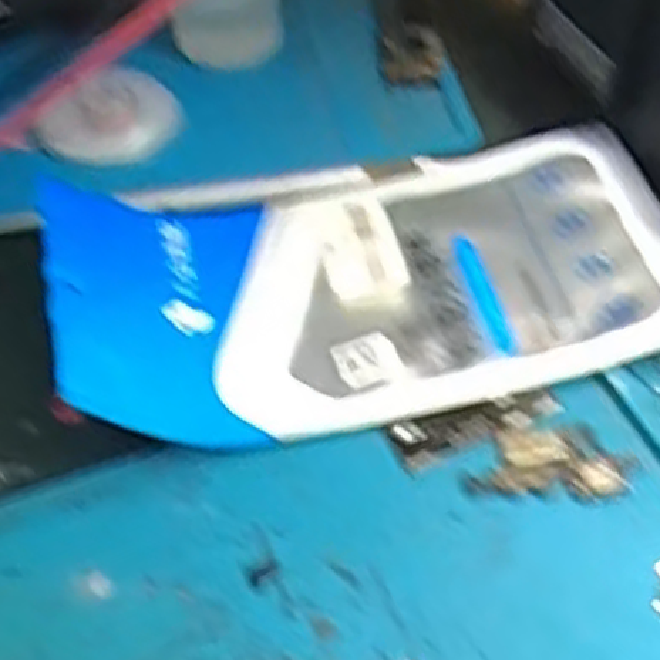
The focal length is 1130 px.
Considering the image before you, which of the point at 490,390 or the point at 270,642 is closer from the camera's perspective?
the point at 270,642

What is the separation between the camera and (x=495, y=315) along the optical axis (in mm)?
301

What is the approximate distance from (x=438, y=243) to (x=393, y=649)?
123 millimetres

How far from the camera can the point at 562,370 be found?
287 millimetres

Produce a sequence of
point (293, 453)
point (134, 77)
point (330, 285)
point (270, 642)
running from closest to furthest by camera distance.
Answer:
point (270, 642)
point (293, 453)
point (330, 285)
point (134, 77)

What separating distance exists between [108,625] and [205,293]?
0.327 ft

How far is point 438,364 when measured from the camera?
0.291 meters

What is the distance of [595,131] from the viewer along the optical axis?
1.114 ft

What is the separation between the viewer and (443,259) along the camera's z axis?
314 millimetres

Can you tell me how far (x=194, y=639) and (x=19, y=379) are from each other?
0.307 ft

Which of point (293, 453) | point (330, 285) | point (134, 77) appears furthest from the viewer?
point (134, 77)

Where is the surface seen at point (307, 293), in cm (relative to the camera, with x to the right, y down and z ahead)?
(-0.6, -1.0, 31.0)

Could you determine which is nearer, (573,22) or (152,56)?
(573,22)

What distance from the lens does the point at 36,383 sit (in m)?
0.299

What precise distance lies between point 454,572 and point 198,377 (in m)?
0.083

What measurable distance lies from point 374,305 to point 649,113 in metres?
0.094

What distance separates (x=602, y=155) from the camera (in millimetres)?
331

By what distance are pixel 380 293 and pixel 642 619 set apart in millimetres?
112

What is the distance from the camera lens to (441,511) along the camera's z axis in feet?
0.869

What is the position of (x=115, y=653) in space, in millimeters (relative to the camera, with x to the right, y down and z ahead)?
(-47, 71, 246)

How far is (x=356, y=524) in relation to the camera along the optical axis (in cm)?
26.2

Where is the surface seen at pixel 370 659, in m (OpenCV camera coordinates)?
(0.009, 0.071, 0.241)

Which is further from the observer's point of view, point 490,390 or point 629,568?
point 490,390
